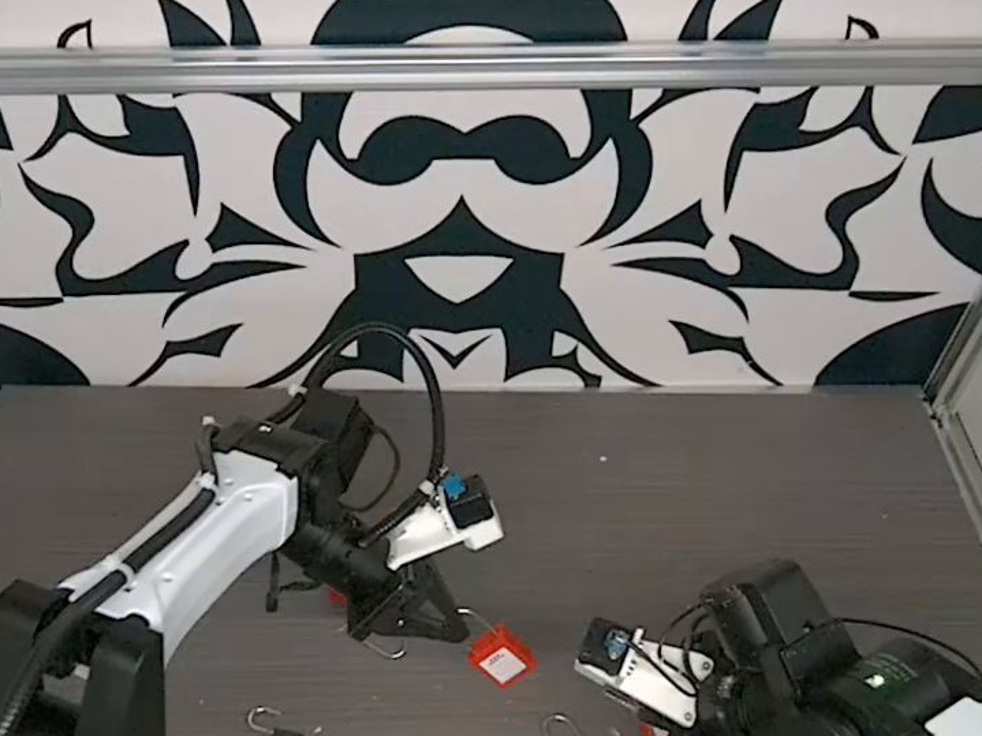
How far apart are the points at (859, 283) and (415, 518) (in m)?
0.687
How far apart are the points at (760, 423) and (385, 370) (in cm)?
46.4
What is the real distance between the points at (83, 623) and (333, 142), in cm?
65.8
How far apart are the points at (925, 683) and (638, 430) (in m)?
0.722
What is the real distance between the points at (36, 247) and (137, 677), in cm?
75.9
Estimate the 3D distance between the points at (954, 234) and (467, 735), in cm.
76.0
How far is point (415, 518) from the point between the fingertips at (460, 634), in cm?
12.6
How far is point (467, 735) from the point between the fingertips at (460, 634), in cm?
14.6
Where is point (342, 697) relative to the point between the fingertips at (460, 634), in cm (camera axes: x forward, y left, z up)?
12.6, 10.8, -7.6
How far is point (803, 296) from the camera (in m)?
1.202
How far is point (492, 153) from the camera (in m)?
1.056
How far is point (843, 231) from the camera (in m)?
1.136
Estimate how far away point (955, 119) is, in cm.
102.7
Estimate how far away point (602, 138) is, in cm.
104.5
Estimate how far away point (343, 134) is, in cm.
103.9
